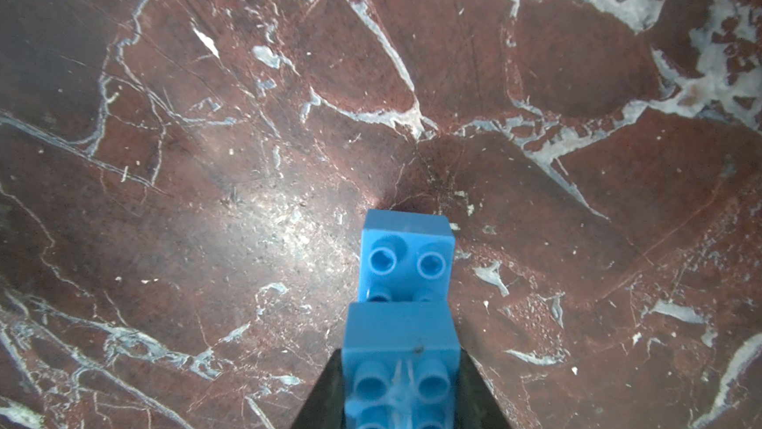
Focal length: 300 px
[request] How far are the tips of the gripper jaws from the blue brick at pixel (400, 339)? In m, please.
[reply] about 0.02 meters
